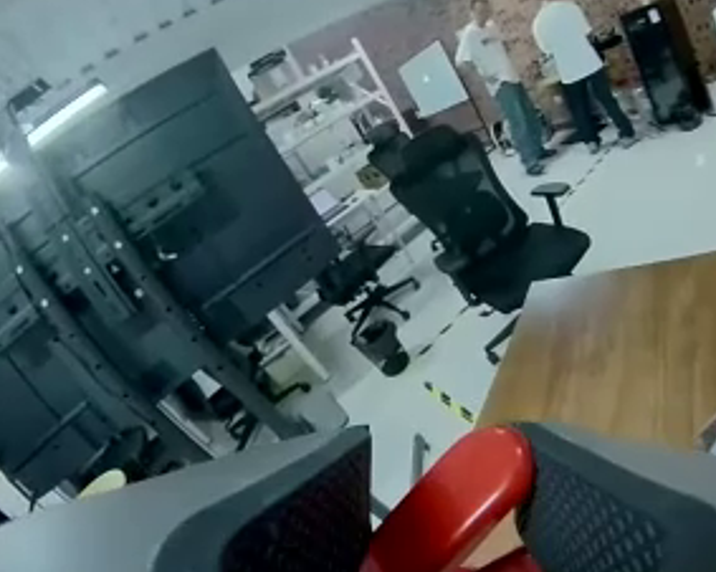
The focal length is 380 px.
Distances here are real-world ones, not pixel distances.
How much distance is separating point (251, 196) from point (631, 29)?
10.667 feet

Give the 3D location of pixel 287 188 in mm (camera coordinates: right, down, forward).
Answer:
(-206, -271, 1069)

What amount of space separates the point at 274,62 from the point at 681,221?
346.4 centimetres

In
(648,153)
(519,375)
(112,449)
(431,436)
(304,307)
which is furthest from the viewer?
(304,307)

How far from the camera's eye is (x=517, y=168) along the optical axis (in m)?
3.73

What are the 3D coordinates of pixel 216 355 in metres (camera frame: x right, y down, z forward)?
(-0.343, 0.171, 0.934)

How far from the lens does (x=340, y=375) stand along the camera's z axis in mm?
2613

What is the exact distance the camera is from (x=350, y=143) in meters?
4.03

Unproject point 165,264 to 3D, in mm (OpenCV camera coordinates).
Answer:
(-495, -45, 965)

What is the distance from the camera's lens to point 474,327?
2138 mm

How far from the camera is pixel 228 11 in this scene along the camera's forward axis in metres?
3.10

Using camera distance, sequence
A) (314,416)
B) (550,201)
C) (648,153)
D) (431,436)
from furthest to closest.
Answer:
1. (648,153)
2. (431,436)
3. (550,201)
4. (314,416)

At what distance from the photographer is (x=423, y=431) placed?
5.815 feet

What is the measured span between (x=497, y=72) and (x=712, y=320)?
3.30 meters

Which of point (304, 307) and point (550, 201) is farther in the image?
point (304, 307)

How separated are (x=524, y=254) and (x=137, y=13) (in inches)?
129.71

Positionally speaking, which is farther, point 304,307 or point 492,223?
point 304,307

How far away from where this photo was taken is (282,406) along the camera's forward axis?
8.641ft

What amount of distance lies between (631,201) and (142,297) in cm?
262.0

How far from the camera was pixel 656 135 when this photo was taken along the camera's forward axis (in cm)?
243.1

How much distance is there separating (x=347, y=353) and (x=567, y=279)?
2.11 meters

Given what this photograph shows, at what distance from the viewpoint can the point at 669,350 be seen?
0.51 meters
